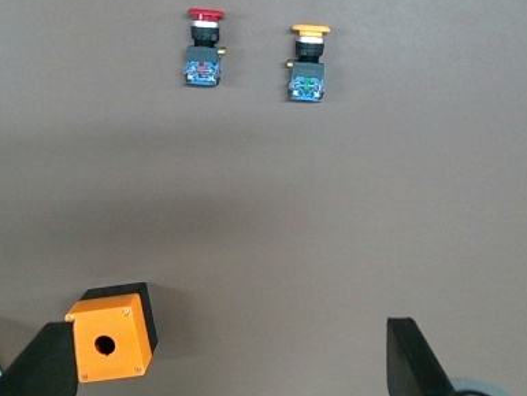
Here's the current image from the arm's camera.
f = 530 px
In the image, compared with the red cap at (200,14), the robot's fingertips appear lower.
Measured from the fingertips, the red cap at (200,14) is 413 mm away.
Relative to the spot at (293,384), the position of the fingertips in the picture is higher.
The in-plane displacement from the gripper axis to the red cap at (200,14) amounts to 51 mm left and 138 mm up.
